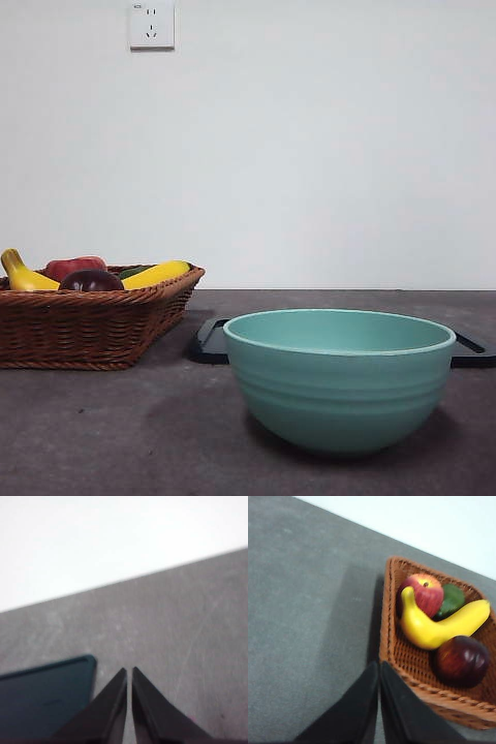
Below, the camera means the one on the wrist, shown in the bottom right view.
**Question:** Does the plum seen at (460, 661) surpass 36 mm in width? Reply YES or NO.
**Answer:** YES.

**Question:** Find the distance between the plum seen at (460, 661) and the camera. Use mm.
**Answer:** 300 mm.

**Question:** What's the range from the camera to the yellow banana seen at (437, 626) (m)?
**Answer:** 0.344 m.

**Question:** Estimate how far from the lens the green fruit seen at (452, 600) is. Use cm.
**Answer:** 41.7 cm.

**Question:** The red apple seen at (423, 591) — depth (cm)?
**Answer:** 37.0 cm.

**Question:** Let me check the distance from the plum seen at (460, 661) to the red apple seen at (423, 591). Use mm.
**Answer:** 113 mm.

